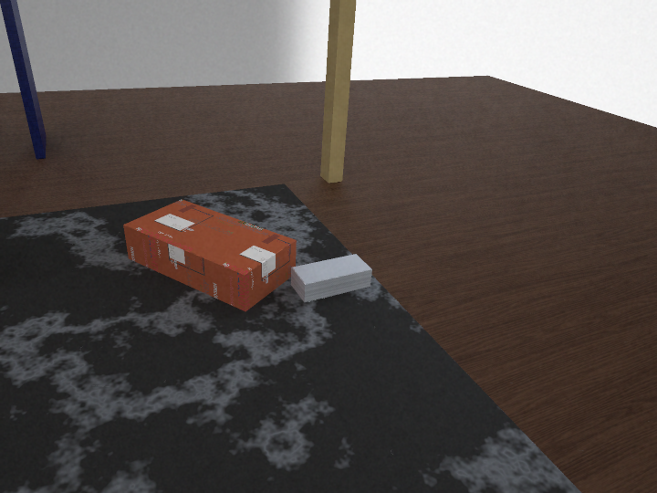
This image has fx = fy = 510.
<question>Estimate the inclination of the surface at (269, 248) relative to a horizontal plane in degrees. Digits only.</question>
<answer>0</answer>
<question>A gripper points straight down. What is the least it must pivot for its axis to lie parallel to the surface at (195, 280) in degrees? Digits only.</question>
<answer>0</answer>
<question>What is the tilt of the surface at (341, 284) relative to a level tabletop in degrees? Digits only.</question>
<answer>90</answer>
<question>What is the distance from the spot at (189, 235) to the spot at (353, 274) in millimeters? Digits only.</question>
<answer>194</answer>
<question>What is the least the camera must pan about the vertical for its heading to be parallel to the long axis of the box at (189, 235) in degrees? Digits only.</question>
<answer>61</answer>
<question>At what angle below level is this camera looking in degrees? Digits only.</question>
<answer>29</answer>
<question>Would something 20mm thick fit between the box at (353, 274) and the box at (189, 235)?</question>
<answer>no</answer>
